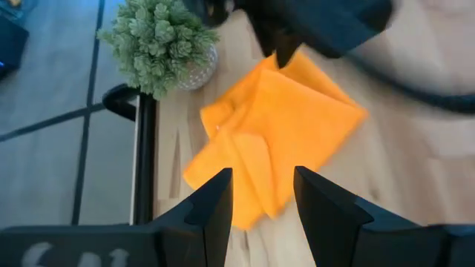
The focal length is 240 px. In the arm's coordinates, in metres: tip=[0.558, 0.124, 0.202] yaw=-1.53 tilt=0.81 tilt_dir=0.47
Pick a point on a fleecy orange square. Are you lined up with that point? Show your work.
Fleecy orange square: at (275, 130)
Going straight down, the gripper lands at: (317, 208)
Gap right in the picture ≈ -0.038 m
Gap up in the picture ≈ 0.096 m
Picture right, in the arm's axes = (cos(yaw), sin(yaw)) = (cos(-1.53), sin(-1.53)) = (0.041, -0.999)
Picture up, in the arm's axes = (-sin(yaw), cos(yaw)) = (0.999, 0.041)
Move = gap right * picture right + gap up * picture up = -0.038 * (0.041, -0.999) + 0.096 * (0.999, 0.041) = (0.094, 0.042) m
Goal = tip + move = (0.558, 0.124) + (0.094, 0.042) = (0.652, 0.166) m
Distance to move = sqrt(0.094^2 + 0.042^2) = 0.103 m
Lined up (within 0.02 m)? 0.103 >= 0.02, so no
